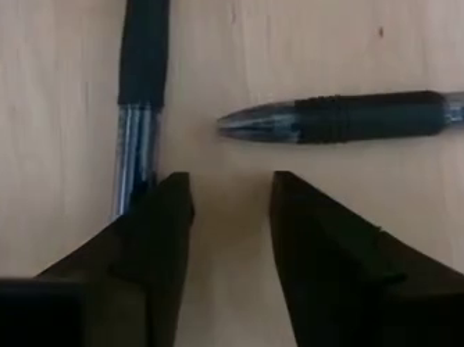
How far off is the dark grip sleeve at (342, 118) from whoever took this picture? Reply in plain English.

About 100 millimetres.

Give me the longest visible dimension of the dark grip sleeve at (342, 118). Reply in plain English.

I'd guess 34 millimetres.

